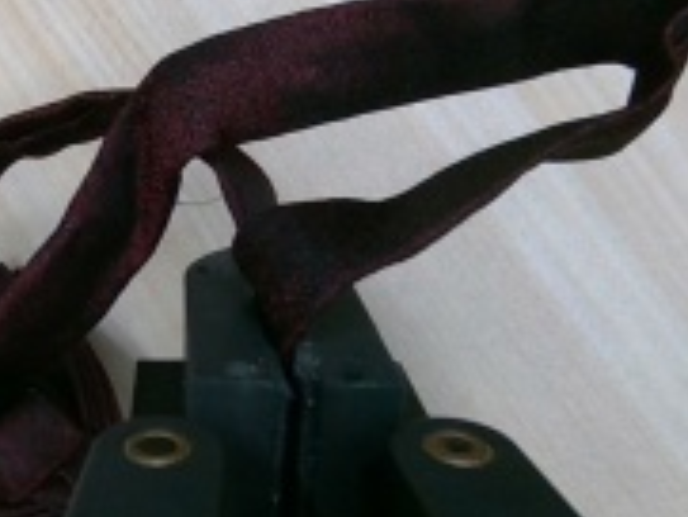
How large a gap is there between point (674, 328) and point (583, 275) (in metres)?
0.021

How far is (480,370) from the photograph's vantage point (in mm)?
175

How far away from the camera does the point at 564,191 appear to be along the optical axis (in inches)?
7.25

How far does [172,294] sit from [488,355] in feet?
0.213

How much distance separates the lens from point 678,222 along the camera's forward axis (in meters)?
0.188

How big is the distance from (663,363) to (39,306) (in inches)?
5.01

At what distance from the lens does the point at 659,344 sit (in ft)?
0.600

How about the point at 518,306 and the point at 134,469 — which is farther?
the point at 518,306

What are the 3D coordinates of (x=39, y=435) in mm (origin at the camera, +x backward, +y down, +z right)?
(-148, 33, -57)

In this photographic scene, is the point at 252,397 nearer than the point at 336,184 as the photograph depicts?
Yes

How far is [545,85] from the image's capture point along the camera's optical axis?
0.187m

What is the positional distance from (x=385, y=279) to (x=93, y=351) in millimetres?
61

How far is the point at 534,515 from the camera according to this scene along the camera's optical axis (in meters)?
0.068

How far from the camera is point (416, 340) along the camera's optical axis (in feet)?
0.568

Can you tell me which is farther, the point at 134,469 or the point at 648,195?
the point at 648,195

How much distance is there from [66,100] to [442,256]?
83 mm

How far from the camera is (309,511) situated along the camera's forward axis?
8.2 cm

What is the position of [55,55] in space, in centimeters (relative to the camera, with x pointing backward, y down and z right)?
(-16.8, -4.3, -6.1)

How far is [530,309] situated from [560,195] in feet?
0.082

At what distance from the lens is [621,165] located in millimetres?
187

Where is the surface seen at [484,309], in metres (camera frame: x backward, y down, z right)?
(-0.177, 0.011, 0.028)
